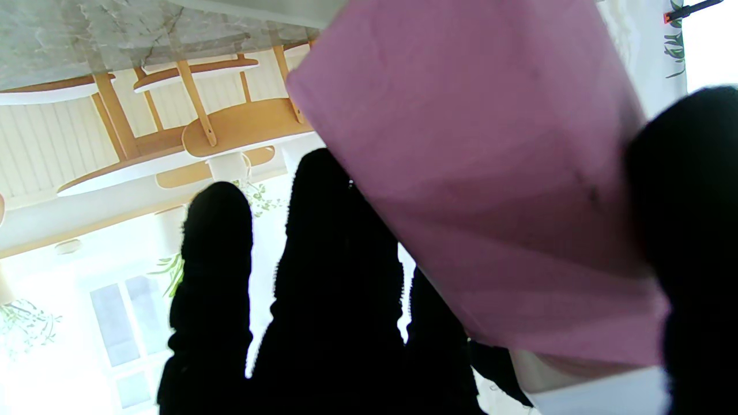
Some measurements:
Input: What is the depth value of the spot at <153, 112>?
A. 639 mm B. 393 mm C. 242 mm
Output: B
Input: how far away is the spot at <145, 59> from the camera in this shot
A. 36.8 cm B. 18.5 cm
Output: A
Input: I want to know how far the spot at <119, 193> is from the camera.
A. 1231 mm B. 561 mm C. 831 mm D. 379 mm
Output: D
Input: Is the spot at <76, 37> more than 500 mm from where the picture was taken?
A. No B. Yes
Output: A
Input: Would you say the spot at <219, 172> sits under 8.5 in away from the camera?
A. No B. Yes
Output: A
